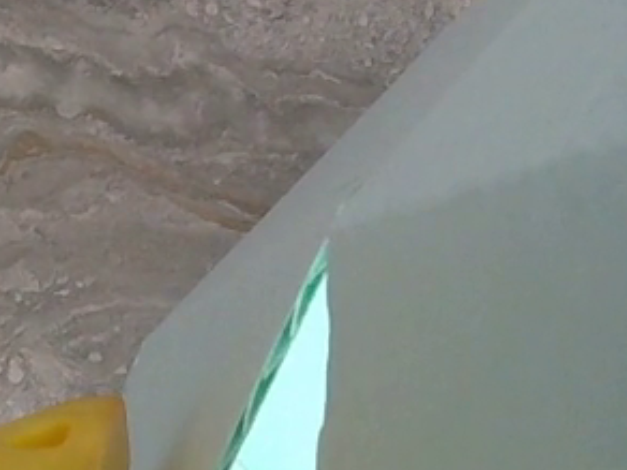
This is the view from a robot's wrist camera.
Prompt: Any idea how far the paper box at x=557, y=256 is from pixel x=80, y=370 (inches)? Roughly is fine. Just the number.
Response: 6

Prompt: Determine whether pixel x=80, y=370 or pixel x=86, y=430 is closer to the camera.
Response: pixel x=86, y=430

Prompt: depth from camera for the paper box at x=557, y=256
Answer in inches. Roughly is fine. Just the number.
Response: 2

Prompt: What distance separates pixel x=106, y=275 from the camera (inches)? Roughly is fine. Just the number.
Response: 8

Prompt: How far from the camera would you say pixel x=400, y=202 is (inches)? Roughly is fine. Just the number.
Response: 3

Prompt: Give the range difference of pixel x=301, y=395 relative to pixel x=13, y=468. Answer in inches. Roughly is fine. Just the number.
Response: 5

